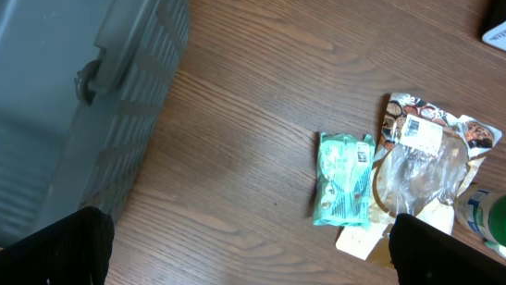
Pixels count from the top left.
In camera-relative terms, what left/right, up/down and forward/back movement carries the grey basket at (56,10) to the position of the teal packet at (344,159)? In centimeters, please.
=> Right 37.0cm, down 19.1cm and forward 0.8cm.
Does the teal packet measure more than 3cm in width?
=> Yes.
